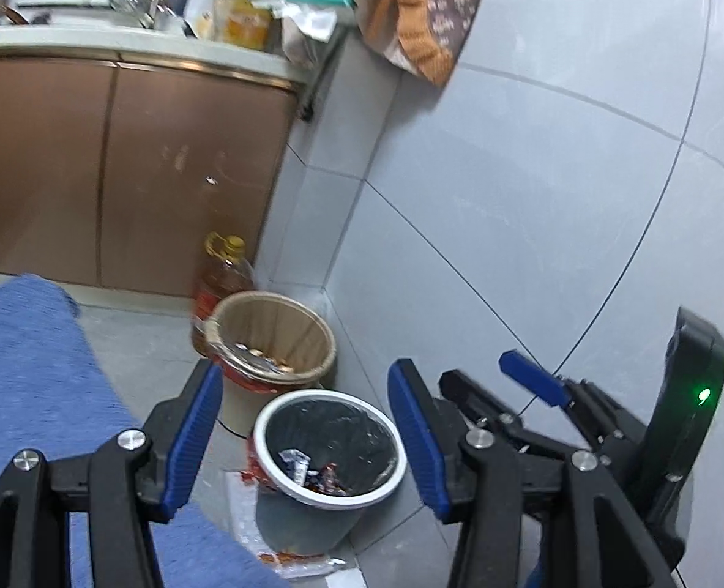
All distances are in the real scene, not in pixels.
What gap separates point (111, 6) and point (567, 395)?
152.6cm

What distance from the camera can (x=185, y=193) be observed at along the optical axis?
0.86 meters

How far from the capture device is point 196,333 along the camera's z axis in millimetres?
987

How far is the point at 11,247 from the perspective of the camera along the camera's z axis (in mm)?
712

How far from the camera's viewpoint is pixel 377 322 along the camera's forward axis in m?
0.74

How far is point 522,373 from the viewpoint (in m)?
0.24

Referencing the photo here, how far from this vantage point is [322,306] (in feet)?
3.10

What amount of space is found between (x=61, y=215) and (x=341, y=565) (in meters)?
1.09

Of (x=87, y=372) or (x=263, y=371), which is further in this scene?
(x=263, y=371)

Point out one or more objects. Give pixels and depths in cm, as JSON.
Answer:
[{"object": "grey trash bin", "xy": [275, 480], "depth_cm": 47.6}, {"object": "tan basket bin", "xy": [305, 346], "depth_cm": 91.4}, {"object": "brown cabinets", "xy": [67, 174], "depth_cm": 68.7}, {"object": "flat plastic wrapper", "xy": [293, 560], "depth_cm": 59.4}, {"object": "oil bottle", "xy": [223, 278], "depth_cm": 90.7}, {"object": "tiled wall", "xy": [587, 193], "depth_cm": 36.7}]

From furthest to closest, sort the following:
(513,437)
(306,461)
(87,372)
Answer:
1. (306,461)
2. (87,372)
3. (513,437)

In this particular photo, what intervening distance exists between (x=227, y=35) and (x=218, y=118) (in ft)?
1.80

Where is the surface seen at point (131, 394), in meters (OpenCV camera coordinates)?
(-0.567, 0.266, 0.796)

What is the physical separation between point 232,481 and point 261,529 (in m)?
0.15

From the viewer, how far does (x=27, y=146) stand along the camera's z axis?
0.59m

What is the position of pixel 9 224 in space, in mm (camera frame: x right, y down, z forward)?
(-950, -175, 673)

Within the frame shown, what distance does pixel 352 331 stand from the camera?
0.83m
